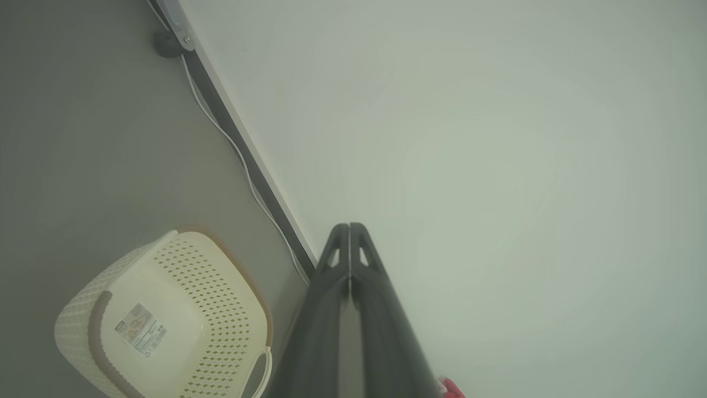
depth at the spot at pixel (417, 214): 30.5 in
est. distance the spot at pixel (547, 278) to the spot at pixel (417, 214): 17.1 in
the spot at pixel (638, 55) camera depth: 19.4 in
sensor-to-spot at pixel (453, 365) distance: 43.4 in
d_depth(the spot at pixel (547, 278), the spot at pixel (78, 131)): 14.4 in
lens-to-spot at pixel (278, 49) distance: 24.5 in
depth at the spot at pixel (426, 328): 40.0 in
